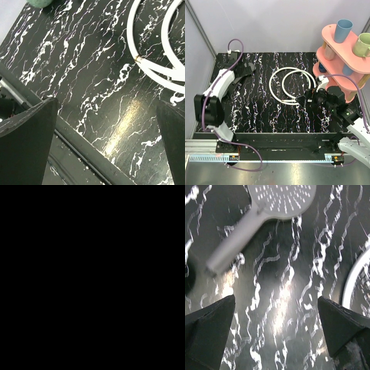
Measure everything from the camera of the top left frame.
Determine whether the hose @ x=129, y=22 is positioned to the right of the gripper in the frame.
Yes.
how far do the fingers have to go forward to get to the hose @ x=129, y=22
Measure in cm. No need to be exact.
Approx. 30 cm.
